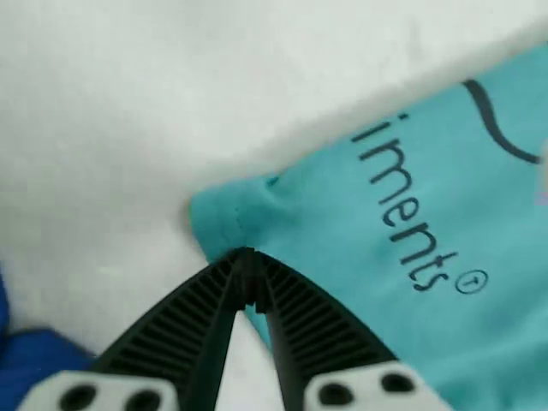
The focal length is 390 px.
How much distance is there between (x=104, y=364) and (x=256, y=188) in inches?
2.70

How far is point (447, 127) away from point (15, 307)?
0.574 ft

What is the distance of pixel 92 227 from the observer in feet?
0.458

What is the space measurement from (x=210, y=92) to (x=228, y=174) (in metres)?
0.027

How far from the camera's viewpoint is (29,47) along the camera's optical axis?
0.380 feet

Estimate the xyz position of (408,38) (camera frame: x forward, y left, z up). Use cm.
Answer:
(11.4, -4.0, 4.9)

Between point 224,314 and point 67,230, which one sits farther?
point 67,230

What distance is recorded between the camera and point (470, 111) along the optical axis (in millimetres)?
126

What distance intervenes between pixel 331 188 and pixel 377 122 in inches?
1.02

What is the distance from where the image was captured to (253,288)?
0.384ft

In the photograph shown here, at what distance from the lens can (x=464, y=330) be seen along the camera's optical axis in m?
0.158

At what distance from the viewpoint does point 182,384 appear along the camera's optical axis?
3.08 inches

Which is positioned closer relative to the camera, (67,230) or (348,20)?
(348,20)

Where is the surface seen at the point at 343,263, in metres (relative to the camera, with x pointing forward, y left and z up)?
(0.143, -0.026, -0.021)

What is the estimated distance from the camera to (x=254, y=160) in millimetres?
130

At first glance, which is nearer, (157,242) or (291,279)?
(291,279)

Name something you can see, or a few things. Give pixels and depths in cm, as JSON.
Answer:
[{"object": "teal shirt", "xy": [411, 214], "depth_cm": 13.8}]

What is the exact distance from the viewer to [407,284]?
14.9 centimetres
